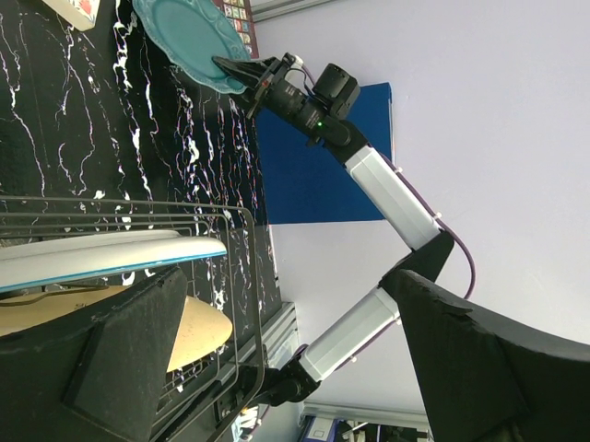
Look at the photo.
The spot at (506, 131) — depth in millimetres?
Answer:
743 millimetres from the camera.
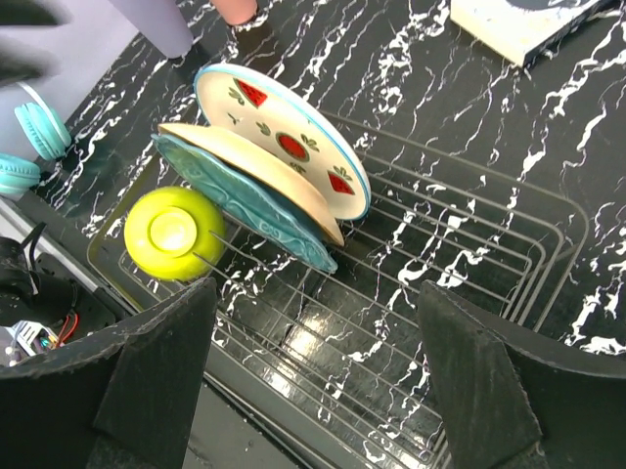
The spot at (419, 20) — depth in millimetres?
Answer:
526 millimetres from the camera.
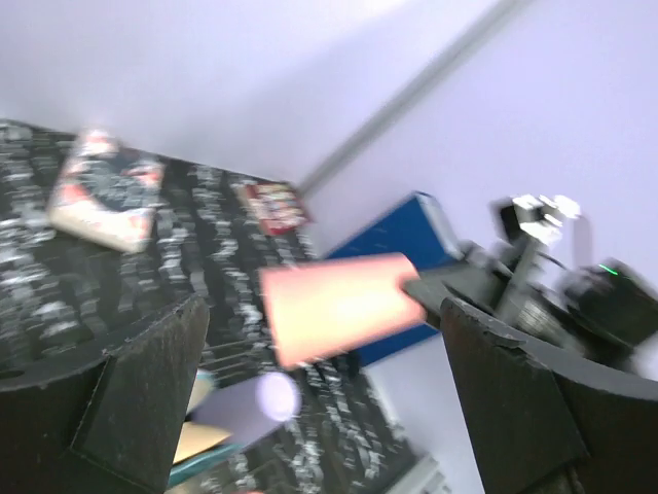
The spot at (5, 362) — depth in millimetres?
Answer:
433 millimetres from the camera.
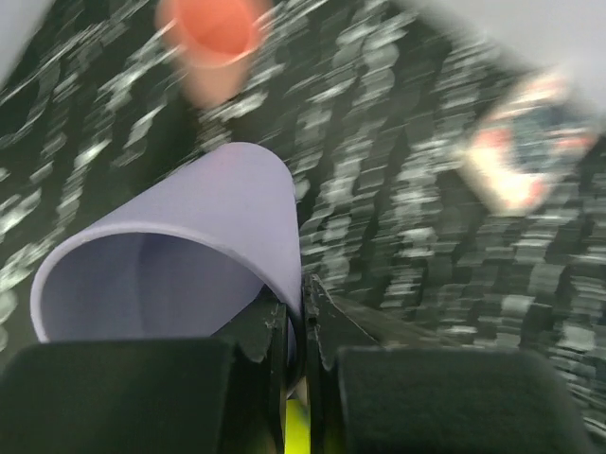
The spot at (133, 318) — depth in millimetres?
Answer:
142 millimetres from the camera.
